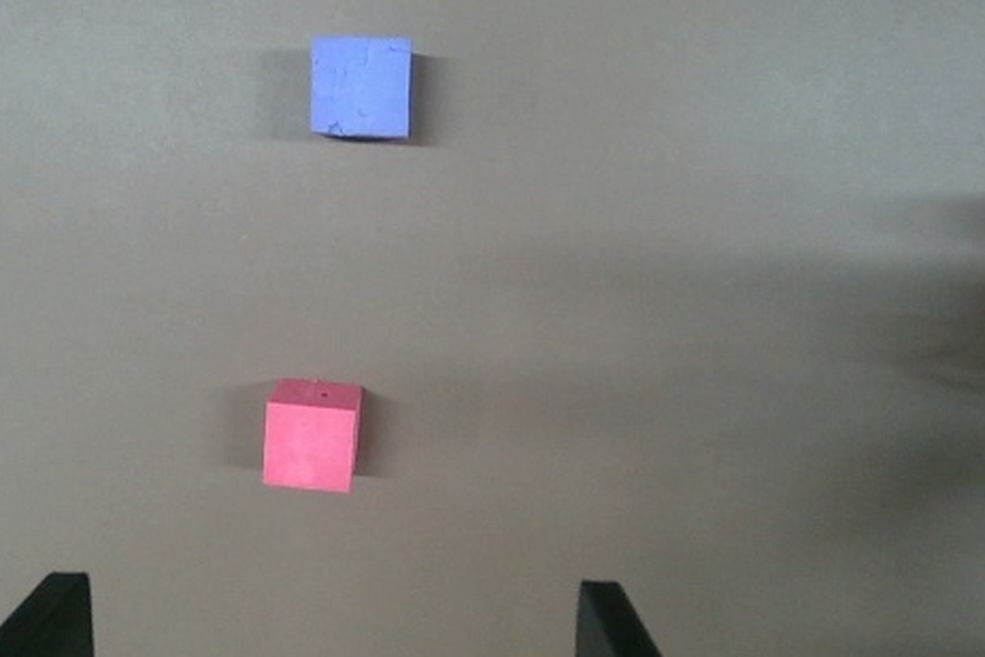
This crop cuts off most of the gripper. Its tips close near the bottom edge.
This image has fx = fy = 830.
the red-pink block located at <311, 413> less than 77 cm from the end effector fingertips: Yes.
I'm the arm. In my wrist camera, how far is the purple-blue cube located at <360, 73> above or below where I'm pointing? You need 18.1 cm up.
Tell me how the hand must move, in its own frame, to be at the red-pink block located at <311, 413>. Shift 4.1 cm left, 3.7 cm down and 38.4 cm forward.
